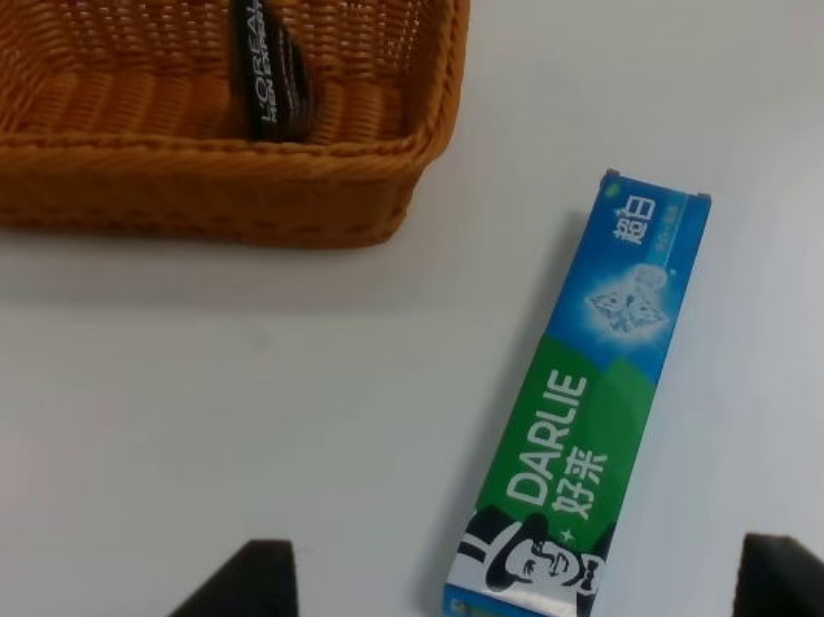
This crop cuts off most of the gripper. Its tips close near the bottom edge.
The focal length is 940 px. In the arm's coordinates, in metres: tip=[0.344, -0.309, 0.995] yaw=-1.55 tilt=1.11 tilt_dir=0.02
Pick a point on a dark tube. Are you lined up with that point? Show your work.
Dark tube: pixel (268, 70)
Where the gripper would land, going straight down: below the image
Offset right in the image ≈ -0.098 m
Offset up in the image ≈ 0.335 m
Image right, in the arm's axes = (cos(yaw), sin(yaw)) = (cos(-1.55), sin(-1.55)) = (0.021, -1.000)
Image up, in the arm's axes = (-sin(yaw), cos(yaw)) = (1.000, 0.021)
Move = offset right * image right + offset up * image up = -0.098 * (0.021, -1.000) + 0.335 * (1.000, 0.021) = (0.333, 0.105) m
Target = tip + move = (0.344, -0.309) + (0.333, 0.105) = (0.677, -0.204) m
Length of the move = sqrt(0.333^2 + 0.105^2) = 0.349 m
Lined up (within 0.02 m)? 0.349 >= 0.02, so no
